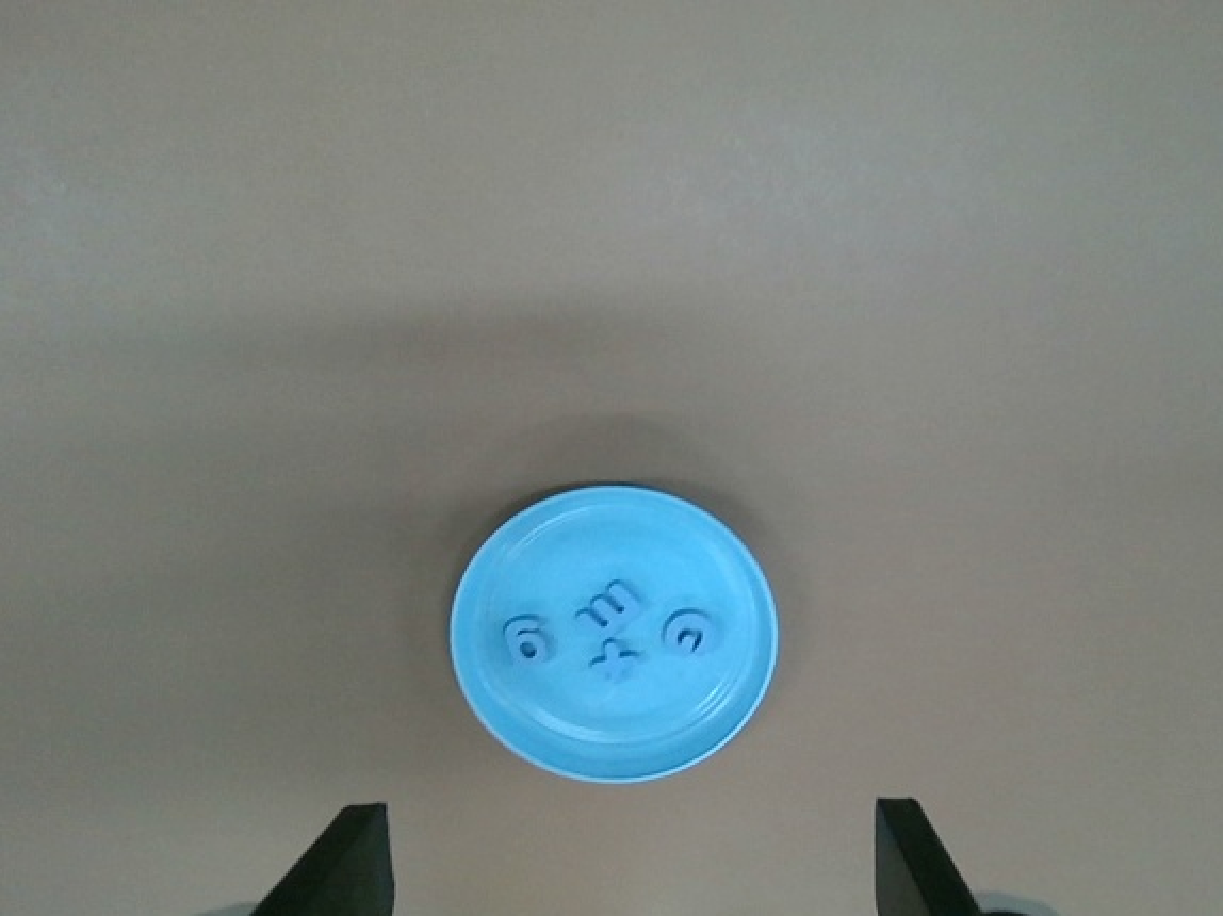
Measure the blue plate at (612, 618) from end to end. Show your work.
True span ≈ 19.7 cm
Opposite edges: (450, 633), (776, 633)
Span in pixels = 776 − 450 = 326 px
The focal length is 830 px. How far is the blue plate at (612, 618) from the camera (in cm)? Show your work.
Depth = focal length × true span / span in pixels = 830 × 19.7 / 326 = 50.2 cm
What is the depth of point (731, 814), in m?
0.568
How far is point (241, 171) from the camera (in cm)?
43.6
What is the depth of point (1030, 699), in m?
0.550
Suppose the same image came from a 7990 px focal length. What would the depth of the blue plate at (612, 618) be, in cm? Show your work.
Depth = focal length × true span / span in pixels = 7990 × 19.7 / 326 = 482.8 cm
